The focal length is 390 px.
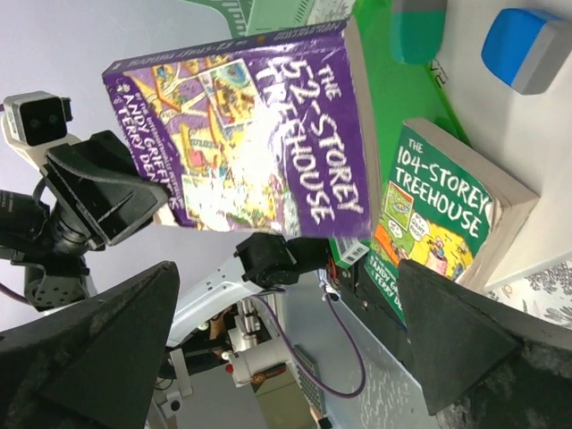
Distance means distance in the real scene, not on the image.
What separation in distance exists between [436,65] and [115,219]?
12.74 inches

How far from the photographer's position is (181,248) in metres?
0.905

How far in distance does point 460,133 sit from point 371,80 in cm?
15.5

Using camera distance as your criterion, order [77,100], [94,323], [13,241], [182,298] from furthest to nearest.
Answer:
[77,100] > [182,298] > [13,241] > [94,323]

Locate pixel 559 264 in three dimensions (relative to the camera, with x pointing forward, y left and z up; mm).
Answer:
(285, -205, -37)

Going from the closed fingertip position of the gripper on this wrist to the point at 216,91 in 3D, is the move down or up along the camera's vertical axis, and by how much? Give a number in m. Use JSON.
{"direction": "up", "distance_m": 0.097}

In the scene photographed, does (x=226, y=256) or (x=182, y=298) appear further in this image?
(x=226, y=256)

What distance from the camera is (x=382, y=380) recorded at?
58.7 cm

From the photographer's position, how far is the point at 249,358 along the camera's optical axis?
102.9 centimetres

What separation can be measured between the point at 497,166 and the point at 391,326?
294 millimetres

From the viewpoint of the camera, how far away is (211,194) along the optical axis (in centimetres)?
29.6

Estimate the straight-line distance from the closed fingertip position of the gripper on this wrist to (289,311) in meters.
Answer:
0.891

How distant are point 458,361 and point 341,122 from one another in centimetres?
15.2

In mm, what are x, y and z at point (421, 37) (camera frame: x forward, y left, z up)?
(330, -116, 151)

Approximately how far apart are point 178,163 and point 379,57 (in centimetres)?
26.4

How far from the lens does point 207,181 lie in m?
0.292

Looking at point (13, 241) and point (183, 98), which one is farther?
point (13, 241)

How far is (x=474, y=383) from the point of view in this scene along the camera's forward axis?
8.7 cm

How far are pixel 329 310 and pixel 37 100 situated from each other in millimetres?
572

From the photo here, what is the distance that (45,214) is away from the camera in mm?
397

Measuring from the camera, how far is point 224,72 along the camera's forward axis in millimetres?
234

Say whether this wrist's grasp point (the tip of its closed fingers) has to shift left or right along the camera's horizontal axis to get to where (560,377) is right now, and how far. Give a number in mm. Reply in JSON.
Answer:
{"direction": "right", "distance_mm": 42}

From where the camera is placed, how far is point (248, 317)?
5.037 feet

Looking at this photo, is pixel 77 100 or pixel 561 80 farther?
pixel 77 100

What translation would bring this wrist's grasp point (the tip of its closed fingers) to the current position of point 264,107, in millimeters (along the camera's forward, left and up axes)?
(85, 13, 84)

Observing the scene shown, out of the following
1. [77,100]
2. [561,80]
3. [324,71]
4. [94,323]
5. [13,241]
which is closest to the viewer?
[94,323]

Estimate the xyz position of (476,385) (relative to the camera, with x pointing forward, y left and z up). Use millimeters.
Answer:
(85, -43, -39)
